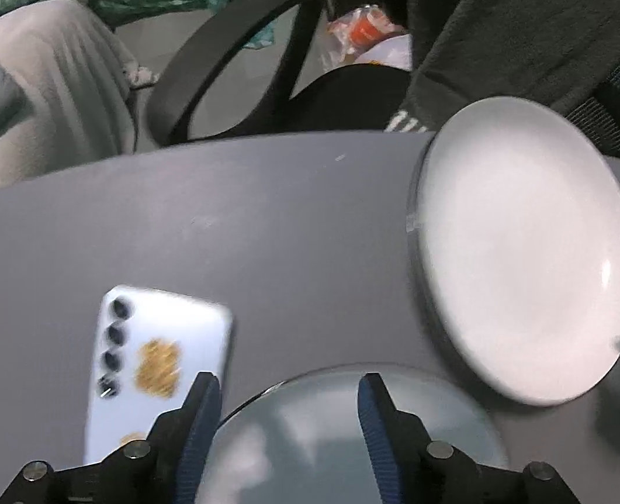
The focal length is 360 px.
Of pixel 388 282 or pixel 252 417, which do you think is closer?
pixel 252 417

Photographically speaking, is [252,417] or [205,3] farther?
[205,3]

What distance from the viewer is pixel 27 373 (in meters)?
0.15

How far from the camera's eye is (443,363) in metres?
0.17

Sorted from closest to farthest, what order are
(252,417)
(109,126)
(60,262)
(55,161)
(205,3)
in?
(252,417) → (60,262) → (55,161) → (109,126) → (205,3)

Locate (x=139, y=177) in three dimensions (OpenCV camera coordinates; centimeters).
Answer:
(-9.1, -4.2, 17.8)

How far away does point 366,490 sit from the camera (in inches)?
5.85

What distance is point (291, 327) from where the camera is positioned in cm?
16.7

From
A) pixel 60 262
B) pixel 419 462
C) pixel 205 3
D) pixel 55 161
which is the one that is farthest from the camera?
pixel 205 3

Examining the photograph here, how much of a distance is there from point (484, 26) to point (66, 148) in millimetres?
705

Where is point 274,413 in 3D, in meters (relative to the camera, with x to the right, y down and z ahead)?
(-0.015, 0.070, 0.145)

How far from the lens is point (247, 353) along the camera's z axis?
0.16 meters

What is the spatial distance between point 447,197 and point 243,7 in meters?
0.27

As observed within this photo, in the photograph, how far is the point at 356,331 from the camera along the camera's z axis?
169mm

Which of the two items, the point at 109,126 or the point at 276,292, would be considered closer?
the point at 276,292

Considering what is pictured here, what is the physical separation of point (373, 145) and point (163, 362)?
0.515 ft

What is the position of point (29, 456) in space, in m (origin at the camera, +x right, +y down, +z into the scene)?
(-0.163, 0.115, 0.136)

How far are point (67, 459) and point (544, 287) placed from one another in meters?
0.29

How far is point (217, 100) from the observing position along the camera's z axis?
0.89 m

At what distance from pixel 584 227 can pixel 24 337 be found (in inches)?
13.32

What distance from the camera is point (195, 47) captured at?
10.47 inches

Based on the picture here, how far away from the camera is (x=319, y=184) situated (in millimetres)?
184

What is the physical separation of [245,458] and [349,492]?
0.182 ft
